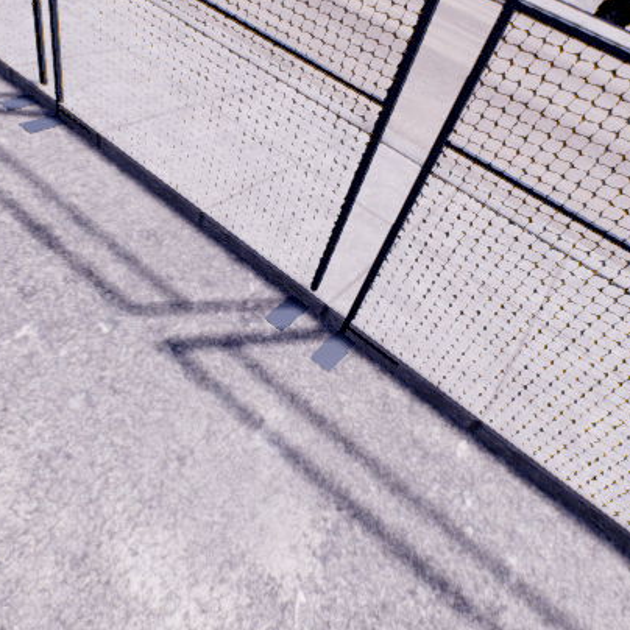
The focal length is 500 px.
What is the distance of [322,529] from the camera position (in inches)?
107

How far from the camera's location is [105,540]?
2387 millimetres

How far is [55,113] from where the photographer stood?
14.2ft

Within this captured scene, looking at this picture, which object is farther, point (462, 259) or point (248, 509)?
point (462, 259)

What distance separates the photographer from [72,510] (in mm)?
2420

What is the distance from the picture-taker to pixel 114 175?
4.02 metres

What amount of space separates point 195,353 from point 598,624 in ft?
8.71

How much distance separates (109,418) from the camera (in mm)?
2744

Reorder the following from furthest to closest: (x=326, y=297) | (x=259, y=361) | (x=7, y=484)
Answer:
(x=326, y=297)
(x=259, y=361)
(x=7, y=484)

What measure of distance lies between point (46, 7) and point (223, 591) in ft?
20.3

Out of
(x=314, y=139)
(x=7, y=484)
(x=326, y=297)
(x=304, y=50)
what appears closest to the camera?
(x=7, y=484)

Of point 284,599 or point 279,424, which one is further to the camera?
point 279,424

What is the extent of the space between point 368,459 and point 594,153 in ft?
23.2

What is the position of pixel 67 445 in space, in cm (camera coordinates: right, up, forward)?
(-127, -65, 260)

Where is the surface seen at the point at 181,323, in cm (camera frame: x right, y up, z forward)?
(-88, -4, 327)

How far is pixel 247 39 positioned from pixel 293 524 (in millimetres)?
6710

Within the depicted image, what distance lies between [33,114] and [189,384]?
10.1ft

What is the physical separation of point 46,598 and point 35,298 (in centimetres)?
168

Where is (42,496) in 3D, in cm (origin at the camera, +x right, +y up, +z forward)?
(-129, -84, 242)

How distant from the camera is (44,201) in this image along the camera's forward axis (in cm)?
361

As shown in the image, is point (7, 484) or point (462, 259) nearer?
point (7, 484)

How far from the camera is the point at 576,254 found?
4936 mm

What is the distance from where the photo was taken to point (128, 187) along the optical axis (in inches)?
156
